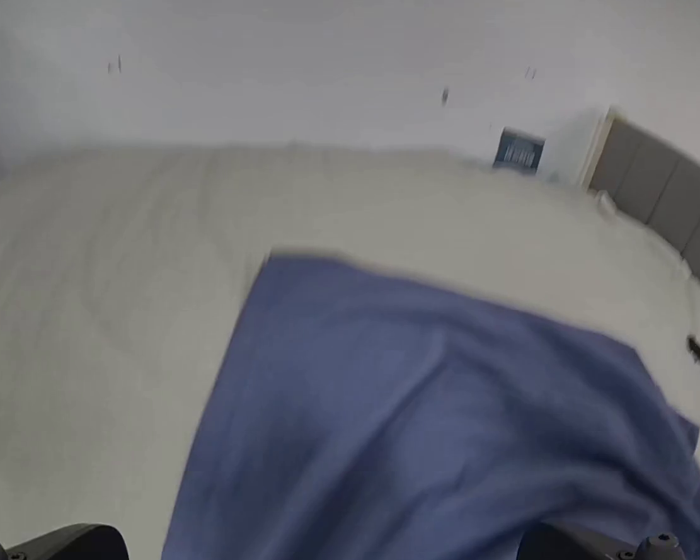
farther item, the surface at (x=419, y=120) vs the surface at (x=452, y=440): surface at (x=419, y=120)
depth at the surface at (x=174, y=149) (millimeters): 872
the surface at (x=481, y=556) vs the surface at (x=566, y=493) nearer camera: surface at (x=481, y=556)
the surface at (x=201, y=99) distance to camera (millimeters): 919
